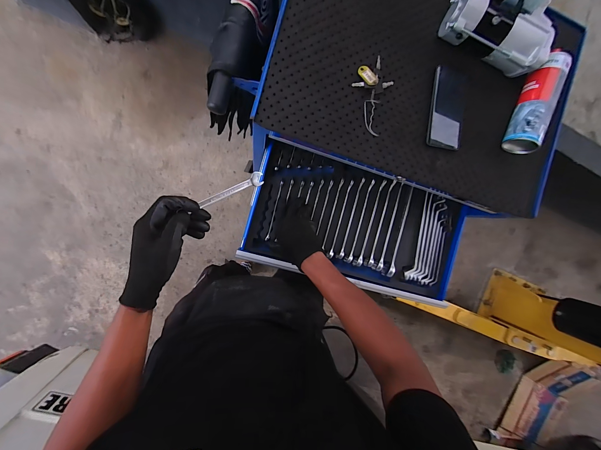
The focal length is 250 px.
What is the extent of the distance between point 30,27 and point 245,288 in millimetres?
1776

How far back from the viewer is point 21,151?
48.42 inches

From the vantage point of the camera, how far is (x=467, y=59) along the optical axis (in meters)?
0.533

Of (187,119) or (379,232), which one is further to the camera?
(187,119)

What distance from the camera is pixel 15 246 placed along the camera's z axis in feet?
3.974

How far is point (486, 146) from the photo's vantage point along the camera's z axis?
1.826ft

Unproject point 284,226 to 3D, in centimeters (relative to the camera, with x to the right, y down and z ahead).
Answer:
(-3.8, 0.3, 59.2)

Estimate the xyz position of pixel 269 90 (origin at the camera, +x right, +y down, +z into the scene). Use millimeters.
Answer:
(-58, -252, 476)

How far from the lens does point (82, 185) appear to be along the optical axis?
126.8 centimetres

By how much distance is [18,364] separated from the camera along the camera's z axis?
738 mm

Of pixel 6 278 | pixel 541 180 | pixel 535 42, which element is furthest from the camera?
pixel 6 278

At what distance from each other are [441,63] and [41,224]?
1.748m

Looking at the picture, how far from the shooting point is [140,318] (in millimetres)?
371

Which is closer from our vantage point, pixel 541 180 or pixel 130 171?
pixel 541 180

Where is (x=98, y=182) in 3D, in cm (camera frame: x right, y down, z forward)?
(-102.6, -21.7, 128.5)

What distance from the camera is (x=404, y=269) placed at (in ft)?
2.378

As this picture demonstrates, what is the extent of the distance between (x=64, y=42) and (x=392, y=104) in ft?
5.583

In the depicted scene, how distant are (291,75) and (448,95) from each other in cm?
33.3

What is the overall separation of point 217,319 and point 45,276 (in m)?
1.343

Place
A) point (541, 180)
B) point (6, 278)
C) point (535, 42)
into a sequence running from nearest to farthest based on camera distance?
point (535, 42), point (541, 180), point (6, 278)

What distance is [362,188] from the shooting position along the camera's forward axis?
684 millimetres

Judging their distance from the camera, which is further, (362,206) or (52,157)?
(52,157)

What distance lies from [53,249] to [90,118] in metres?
0.674
